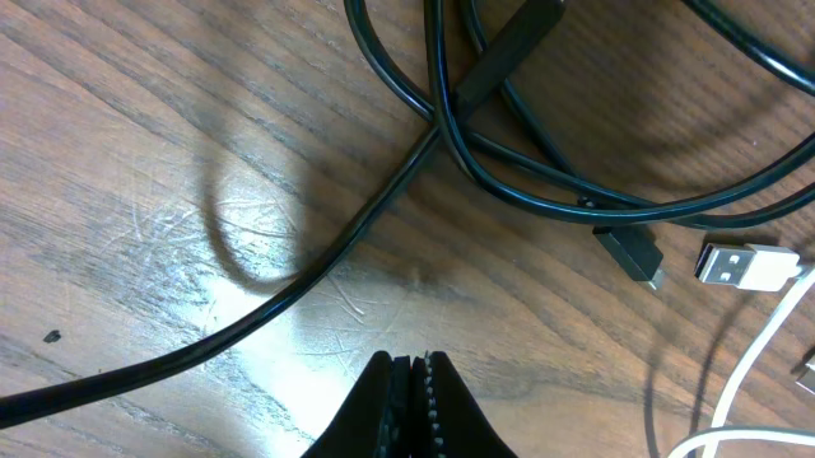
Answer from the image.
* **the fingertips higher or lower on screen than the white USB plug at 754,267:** lower
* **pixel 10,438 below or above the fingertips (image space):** below
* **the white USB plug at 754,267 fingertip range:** 112 mm
